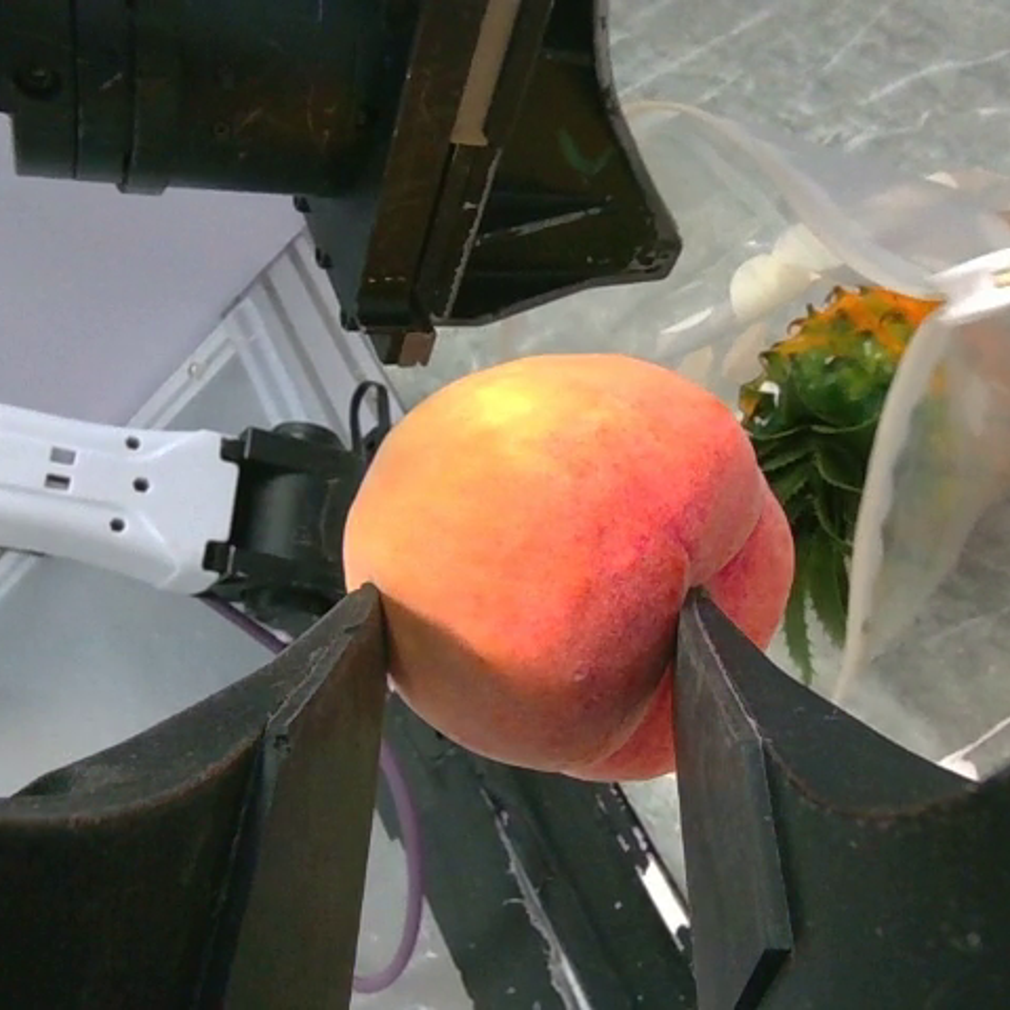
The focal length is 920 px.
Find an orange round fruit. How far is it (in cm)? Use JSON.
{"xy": [560, 558], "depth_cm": 12.8}
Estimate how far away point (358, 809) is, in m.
0.113
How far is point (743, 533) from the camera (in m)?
0.148
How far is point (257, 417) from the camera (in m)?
0.634
